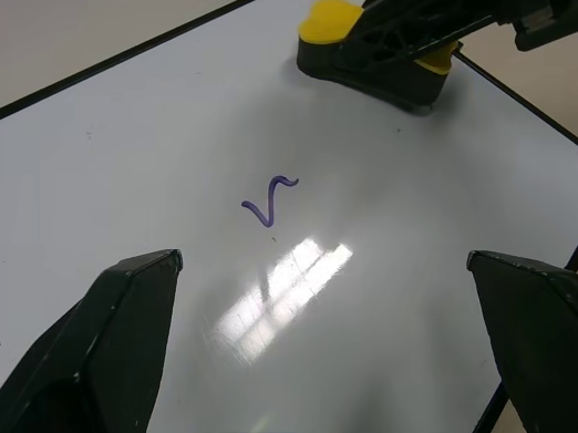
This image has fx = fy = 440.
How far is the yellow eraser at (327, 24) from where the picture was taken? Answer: 18.4 centimetres
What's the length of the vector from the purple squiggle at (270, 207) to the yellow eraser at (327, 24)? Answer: 8.2 centimetres
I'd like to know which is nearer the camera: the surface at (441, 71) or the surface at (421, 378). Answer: the surface at (421, 378)
